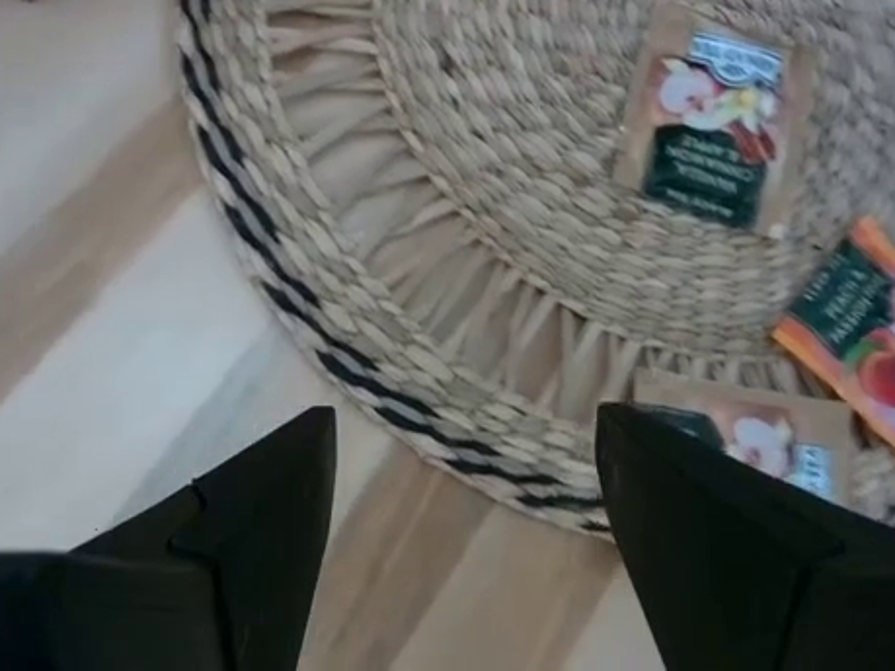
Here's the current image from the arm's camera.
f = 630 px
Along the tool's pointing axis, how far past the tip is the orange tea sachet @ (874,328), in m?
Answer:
0.109 metres
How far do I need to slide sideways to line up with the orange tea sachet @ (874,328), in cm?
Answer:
right by 15.0 centimetres
